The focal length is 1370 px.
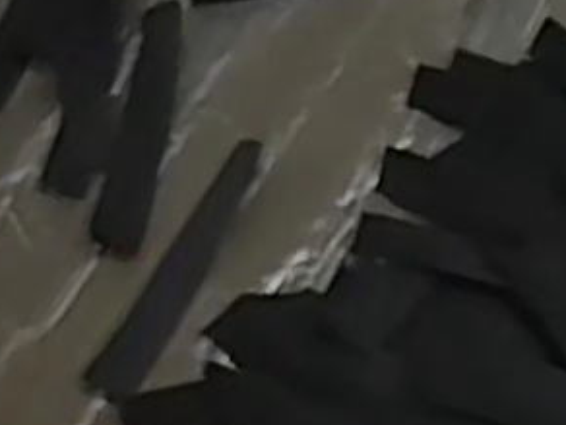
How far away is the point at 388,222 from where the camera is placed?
42.2 centimetres

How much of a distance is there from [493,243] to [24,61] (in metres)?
0.174

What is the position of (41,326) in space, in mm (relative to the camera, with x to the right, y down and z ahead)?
(-72, 34, 421)

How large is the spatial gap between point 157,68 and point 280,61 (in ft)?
0.133

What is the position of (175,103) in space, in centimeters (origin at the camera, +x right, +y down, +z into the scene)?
(-3.5, -3.6, 45.5)

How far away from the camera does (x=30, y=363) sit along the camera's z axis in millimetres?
416

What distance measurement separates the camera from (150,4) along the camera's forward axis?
1.549ft

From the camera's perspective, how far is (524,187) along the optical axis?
409mm

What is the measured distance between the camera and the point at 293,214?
1.408 ft

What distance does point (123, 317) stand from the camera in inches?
16.60

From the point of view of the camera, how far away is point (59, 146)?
1.483ft

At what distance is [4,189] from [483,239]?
6.09 inches

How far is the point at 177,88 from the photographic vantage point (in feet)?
1.503

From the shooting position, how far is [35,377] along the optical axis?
0.413m

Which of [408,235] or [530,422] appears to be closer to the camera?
[530,422]

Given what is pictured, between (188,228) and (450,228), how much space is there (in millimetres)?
83

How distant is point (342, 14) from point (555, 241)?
11.9cm

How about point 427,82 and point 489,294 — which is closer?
point 489,294

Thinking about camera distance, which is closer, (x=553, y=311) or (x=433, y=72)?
(x=553, y=311)

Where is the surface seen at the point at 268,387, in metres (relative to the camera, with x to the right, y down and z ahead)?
(-0.004, 0.051, 0.402)

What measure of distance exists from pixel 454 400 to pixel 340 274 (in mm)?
55
